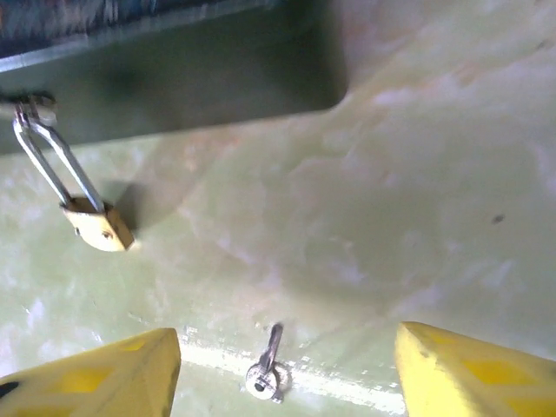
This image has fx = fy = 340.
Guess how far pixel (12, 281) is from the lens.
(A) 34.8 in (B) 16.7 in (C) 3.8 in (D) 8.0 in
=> (D) 8.0 in
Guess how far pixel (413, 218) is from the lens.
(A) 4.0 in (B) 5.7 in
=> (B) 5.7 in
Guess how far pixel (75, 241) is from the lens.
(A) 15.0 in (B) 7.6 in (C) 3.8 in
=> (B) 7.6 in
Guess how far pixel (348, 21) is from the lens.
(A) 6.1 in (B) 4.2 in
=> (A) 6.1 in
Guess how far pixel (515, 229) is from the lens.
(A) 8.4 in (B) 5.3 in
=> (B) 5.3 in
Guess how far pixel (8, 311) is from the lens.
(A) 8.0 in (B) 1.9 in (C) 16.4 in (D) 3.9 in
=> (A) 8.0 in
